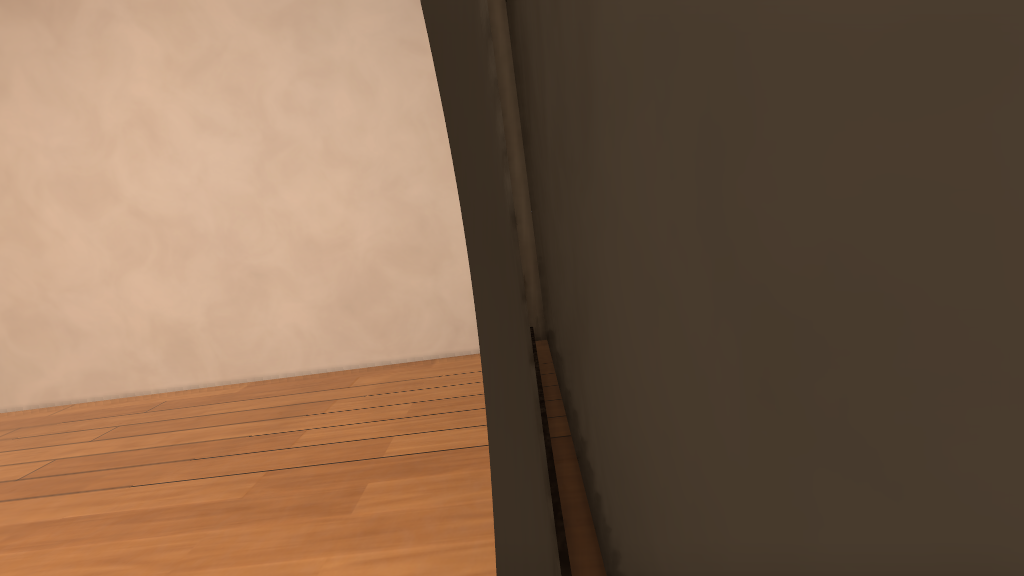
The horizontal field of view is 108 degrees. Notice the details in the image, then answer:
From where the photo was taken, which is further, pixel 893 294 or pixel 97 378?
pixel 97 378

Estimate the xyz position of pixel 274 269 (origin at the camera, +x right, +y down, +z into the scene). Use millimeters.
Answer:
(-1439, -112, 2284)

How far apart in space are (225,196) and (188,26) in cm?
89.7

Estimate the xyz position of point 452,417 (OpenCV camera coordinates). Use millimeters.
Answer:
(-257, 560, 1631)

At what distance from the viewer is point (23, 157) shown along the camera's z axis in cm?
217.5

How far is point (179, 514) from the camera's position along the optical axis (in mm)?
1246

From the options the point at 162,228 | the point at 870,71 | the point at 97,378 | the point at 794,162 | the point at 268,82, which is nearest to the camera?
the point at 870,71

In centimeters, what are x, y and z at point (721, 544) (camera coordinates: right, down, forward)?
(12.6, 15.5, 22.7)

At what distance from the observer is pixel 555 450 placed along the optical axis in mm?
1311

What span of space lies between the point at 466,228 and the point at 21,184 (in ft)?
11.98

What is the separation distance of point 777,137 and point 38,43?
11.625 feet

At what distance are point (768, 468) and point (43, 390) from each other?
12.925 feet

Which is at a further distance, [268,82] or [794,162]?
[268,82]

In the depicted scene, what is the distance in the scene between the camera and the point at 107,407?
7.612 feet

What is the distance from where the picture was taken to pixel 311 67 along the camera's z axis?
2070mm

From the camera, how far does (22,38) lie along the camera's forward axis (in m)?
2.06

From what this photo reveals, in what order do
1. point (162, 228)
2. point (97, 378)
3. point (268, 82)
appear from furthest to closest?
point (97, 378) > point (162, 228) > point (268, 82)

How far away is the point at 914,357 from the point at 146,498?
2.04 m

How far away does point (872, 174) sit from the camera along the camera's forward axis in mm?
102

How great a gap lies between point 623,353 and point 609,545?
21.15 inches

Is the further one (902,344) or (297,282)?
(297,282)

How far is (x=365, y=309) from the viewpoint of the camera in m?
2.33

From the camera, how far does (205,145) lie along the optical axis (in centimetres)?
215.3
